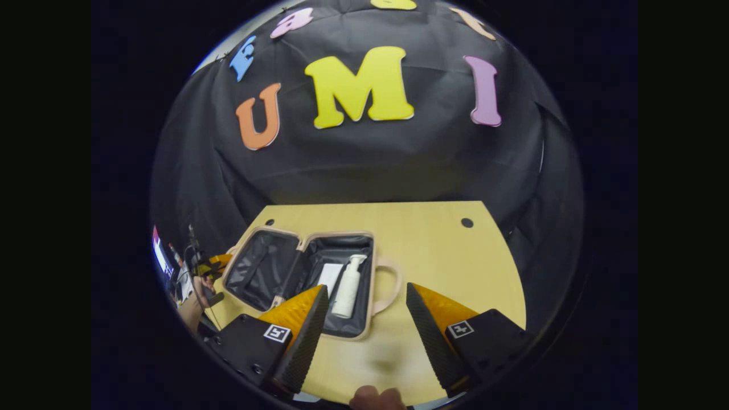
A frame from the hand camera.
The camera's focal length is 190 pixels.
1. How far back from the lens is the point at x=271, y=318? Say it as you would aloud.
Eighty-three millimetres.
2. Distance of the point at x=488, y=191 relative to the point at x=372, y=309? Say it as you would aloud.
Six hundred ninety-seven millimetres.
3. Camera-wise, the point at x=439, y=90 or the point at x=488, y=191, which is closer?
The point at x=439, y=90.
